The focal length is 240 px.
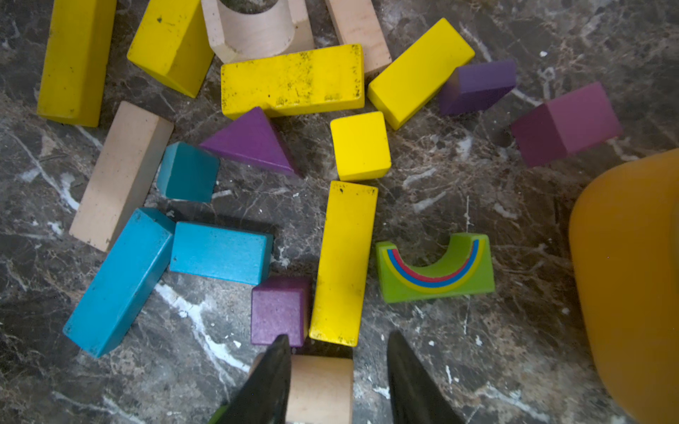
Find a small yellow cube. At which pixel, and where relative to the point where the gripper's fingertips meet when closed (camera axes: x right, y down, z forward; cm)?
(360,146), offset (1.2, -8.3, 3.5)

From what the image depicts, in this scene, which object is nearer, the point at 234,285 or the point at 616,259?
the point at 616,259

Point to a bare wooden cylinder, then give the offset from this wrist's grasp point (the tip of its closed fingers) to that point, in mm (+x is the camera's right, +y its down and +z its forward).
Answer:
(320,389), offset (-10, 41, 34)

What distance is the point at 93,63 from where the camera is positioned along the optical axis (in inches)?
6.38

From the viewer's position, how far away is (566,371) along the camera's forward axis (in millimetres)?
148

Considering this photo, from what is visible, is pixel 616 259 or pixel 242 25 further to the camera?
pixel 242 25

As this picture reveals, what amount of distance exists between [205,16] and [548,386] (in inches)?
11.61

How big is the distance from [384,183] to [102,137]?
0.667ft

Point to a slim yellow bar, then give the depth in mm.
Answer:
[343,261], 143 mm

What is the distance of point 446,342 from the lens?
0.153 meters

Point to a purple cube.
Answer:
[278,310]

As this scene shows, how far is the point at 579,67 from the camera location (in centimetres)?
15.5

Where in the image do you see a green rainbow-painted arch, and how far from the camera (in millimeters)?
[435,272], 134 millimeters

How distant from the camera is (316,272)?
0.159 metres

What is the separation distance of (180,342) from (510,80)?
253 millimetres

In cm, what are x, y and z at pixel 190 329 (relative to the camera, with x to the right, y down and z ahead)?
(-10.1, 7.6, 16.2)

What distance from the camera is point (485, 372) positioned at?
151 mm

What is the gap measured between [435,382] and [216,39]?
9.31 inches

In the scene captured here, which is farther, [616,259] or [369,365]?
[369,365]

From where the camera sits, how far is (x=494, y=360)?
15.1 cm

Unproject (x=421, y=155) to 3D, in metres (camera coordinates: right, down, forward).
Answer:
(0.056, -0.034, 0.158)

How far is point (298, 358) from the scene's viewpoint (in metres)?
0.146
